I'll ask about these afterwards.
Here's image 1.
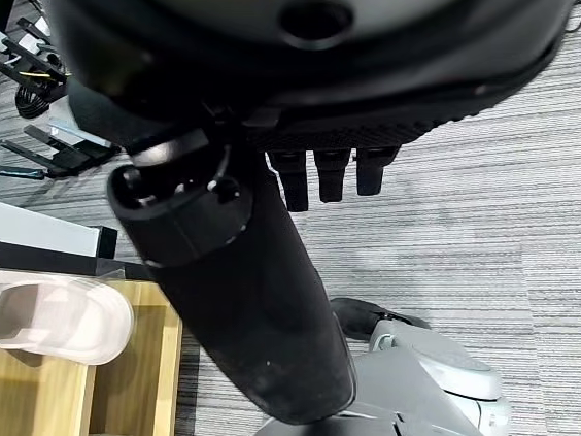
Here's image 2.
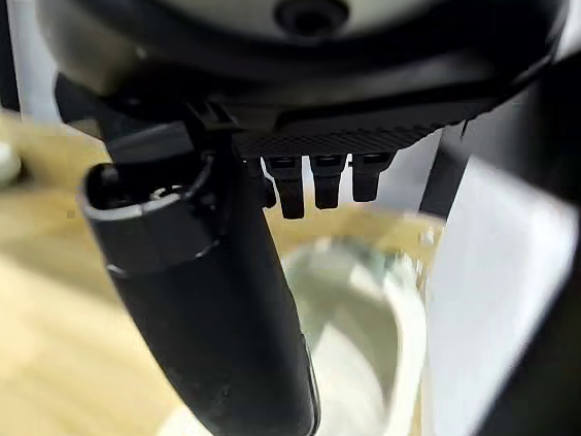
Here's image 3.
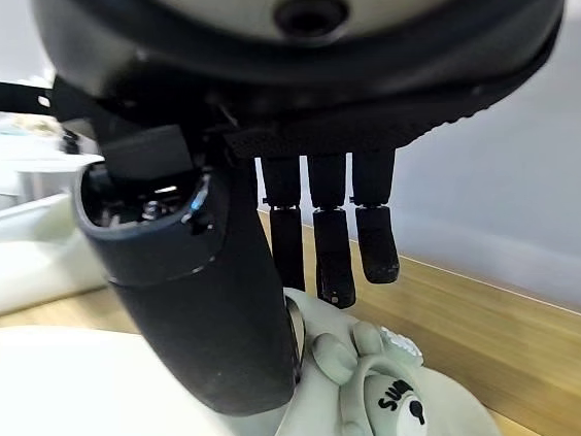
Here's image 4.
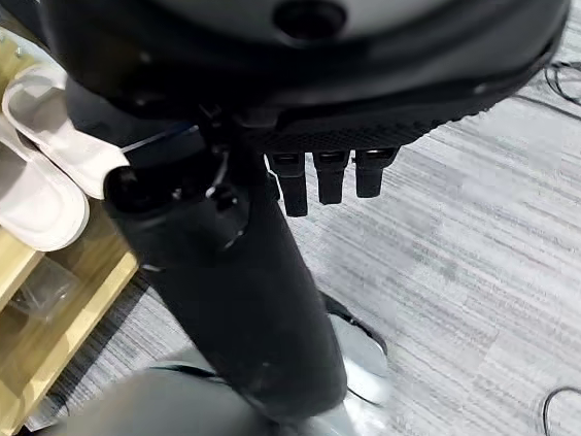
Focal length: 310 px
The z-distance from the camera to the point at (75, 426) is 124 millimetres.
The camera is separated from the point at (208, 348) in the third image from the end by 70 millimetres.
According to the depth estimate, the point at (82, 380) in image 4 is 655 millimetres from the camera.
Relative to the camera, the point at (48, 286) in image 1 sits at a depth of 394 millimetres.
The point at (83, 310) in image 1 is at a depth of 373 millimetres.
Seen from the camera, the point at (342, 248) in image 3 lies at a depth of 156 millimetres.
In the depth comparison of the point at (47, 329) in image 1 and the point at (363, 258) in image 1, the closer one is the point at (47, 329) in image 1.
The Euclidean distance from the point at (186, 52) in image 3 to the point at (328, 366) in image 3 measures 84 millimetres.
